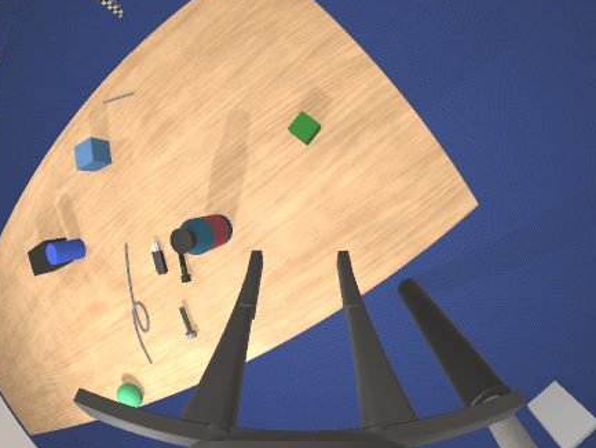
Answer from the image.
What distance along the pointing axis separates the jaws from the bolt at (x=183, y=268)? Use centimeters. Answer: 21.8 centimeters or so.
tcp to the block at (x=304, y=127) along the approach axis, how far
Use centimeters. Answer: Around 26.9 centimeters to go.
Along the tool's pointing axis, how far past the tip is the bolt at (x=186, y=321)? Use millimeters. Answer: About 177 millimeters.
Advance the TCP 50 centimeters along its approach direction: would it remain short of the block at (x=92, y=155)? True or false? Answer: false
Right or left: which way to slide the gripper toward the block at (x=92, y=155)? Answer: Left!
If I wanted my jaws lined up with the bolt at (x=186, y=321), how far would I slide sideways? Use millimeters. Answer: Approximately 184 millimeters to the left.
